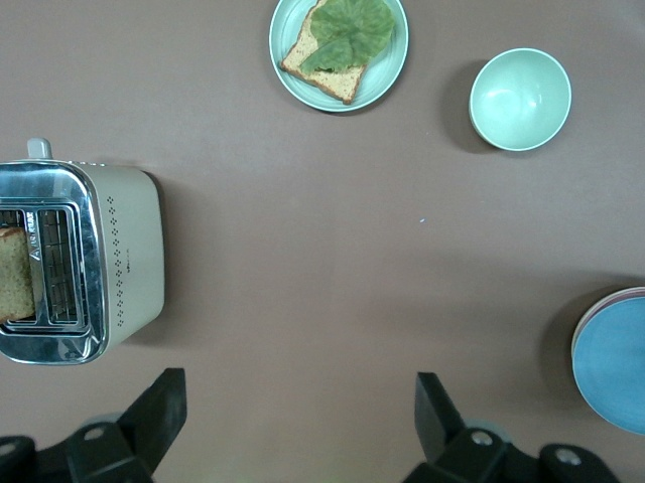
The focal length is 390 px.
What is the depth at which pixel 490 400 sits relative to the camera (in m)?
0.64

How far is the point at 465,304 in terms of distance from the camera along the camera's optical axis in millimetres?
621

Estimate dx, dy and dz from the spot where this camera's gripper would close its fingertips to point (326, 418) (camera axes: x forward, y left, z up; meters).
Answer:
(0.492, -0.011, -0.229)

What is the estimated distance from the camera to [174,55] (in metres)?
0.59

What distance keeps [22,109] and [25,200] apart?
0.26m

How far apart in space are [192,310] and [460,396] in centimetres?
46.3

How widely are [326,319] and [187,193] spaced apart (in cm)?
29.8

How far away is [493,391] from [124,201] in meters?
0.63

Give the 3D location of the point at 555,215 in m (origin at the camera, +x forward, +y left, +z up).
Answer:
(0.596, -0.354, 0.046)

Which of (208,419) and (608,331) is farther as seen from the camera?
(208,419)

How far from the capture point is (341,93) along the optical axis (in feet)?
1.86

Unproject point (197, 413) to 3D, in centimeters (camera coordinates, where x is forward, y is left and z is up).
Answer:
(66.6, 22.0, -28.7)

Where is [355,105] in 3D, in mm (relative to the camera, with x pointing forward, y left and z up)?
(575, -44, 208)

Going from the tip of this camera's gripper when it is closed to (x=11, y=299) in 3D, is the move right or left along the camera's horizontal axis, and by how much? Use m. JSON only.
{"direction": "left", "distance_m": 0.358}

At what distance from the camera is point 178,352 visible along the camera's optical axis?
0.65m

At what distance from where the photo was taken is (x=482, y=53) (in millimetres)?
571

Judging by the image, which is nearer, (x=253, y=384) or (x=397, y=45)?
(x=397, y=45)

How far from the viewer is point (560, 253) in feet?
1.98

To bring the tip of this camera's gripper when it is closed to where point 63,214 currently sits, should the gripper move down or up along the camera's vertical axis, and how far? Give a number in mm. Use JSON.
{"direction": "up", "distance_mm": 100}

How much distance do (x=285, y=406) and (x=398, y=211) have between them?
37.4cm

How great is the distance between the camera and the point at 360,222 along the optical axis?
0.61 m

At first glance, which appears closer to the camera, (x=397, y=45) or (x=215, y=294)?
(x=397, y=45)

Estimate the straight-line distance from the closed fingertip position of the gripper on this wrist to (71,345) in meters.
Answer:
0.44

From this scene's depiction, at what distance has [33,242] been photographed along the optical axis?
45.7 centimetres

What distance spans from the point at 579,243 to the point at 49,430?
94.2cm
